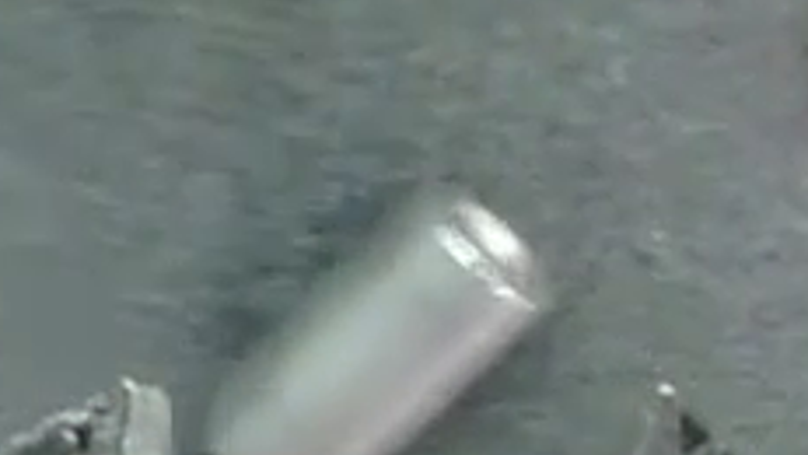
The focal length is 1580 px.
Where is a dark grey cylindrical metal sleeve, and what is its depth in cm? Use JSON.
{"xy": [404, 327], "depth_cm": 17.2}
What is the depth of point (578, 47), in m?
0.162
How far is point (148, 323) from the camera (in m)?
0.182
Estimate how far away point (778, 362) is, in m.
0.171
